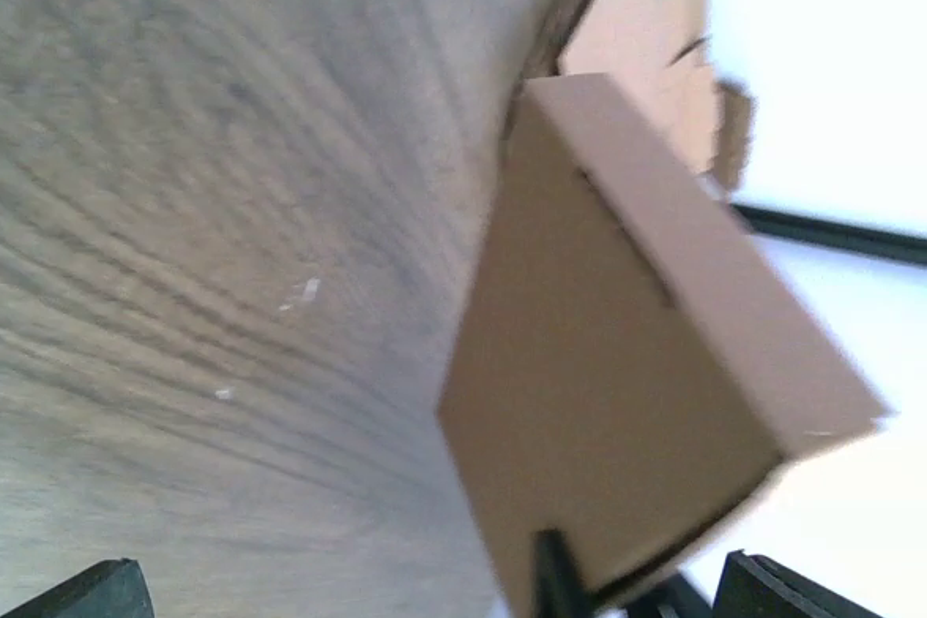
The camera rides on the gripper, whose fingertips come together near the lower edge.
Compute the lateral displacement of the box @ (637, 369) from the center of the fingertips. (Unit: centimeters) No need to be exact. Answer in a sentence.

With respect to the gripper tips, the lateral displacement of the box @ (637, 369) is 5 cm to the right.

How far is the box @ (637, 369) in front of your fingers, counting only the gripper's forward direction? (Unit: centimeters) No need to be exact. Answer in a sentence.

Along where the gripper points, the separation between its tips and the box @ (637, 369) is 7 cm.

